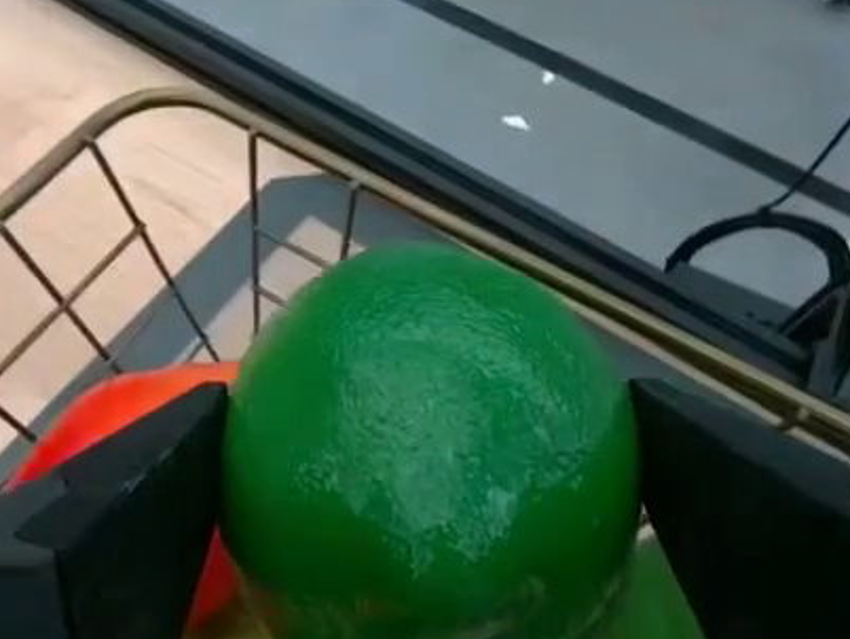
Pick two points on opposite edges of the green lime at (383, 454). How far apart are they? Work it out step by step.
Physical size ≈ 5.5 cm
Opposite edges: (223, 454), (637, 454)
Apparent size = 637 - 223 = 414 px
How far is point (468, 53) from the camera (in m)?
1.60
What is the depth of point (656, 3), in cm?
173.2
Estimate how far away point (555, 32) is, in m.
1.65
